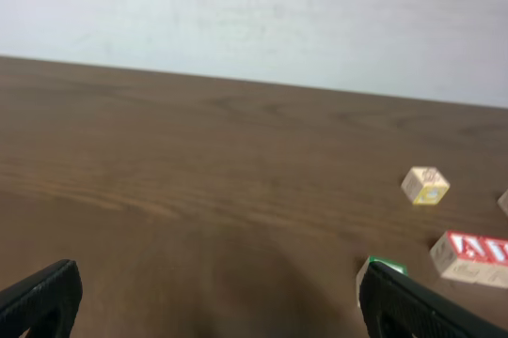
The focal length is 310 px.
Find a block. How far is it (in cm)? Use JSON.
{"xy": [424, 186], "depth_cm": 32.8}
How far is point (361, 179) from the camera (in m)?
0.374
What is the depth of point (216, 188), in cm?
35.0
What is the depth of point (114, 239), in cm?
29.0
